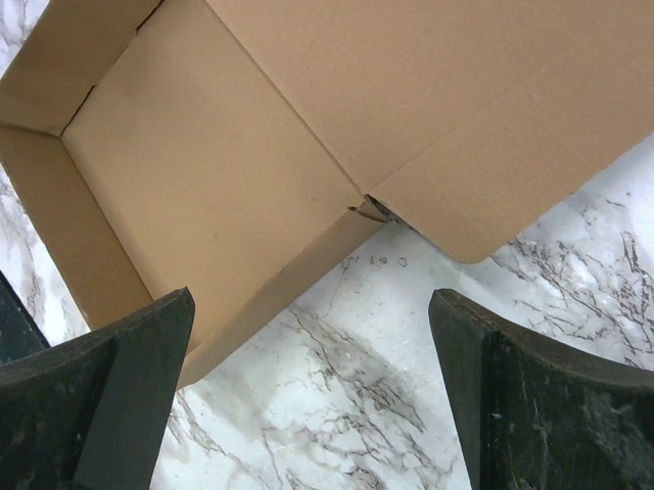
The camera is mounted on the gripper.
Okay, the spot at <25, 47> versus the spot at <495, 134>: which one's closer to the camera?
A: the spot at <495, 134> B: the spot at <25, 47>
A: the spot at <495, 134>
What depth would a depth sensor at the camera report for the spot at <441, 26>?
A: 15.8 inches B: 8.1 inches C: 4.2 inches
B: 8.1 inches
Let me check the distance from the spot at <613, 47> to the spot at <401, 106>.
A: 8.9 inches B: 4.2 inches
B: 4.2 inches
